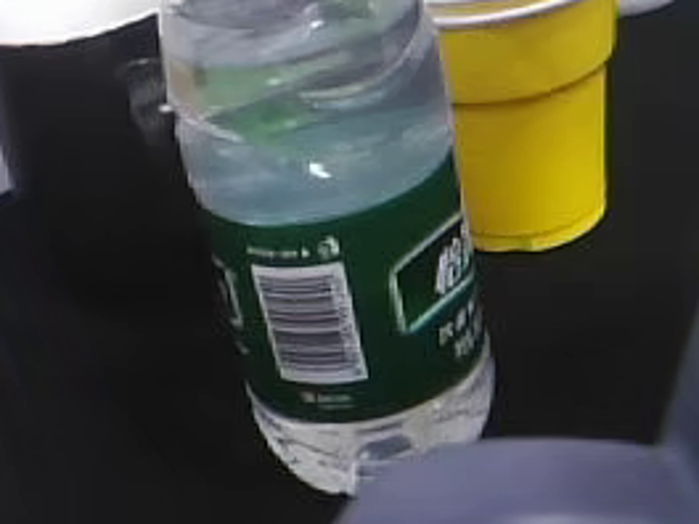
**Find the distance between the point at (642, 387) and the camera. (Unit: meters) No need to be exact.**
I'd estimate 0.32 meters.

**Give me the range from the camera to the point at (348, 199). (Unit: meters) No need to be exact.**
That's 0.26 meters.

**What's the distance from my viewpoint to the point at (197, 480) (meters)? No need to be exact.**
Its depth is about 0.32 meters.

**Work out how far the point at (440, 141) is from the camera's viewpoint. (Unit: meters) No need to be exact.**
Estimated at 0.27 meters.

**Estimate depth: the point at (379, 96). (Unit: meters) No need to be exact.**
The point at (379, 96) sits about 0.26 meters away.

